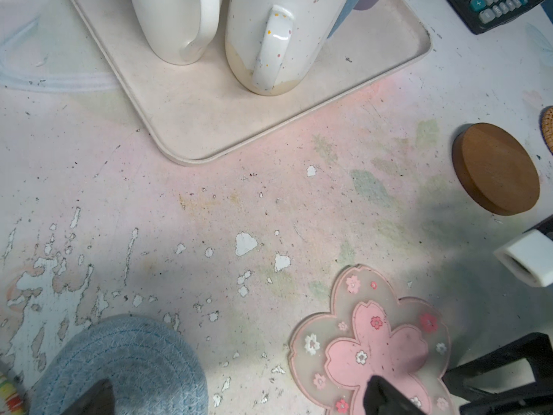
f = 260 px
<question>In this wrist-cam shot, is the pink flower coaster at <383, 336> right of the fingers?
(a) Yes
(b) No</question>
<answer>a</answer>
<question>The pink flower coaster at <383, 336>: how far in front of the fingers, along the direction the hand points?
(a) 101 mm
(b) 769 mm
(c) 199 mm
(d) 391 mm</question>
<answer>a</answer>
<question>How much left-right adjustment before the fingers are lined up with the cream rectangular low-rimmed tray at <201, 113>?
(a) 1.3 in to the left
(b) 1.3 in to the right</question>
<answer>a</answer>
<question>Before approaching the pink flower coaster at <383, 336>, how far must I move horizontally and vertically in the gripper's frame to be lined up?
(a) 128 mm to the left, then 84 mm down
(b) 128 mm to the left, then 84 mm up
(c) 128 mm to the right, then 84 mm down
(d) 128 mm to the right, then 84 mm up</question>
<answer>c</answer>
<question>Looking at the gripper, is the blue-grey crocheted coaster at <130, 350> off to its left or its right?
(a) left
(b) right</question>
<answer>a</answer>
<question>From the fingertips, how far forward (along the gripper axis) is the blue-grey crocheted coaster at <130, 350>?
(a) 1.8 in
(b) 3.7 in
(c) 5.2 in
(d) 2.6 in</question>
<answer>d</answer>
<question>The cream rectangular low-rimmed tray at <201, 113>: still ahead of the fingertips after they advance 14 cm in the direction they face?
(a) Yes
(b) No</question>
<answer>a</answer>
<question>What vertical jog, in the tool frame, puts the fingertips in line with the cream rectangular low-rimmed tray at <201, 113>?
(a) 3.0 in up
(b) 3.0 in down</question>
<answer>a</answer>
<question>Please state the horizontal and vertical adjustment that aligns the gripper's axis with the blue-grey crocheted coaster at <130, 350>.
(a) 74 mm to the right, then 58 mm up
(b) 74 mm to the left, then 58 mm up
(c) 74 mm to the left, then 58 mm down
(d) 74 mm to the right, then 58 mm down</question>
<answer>c</answer>
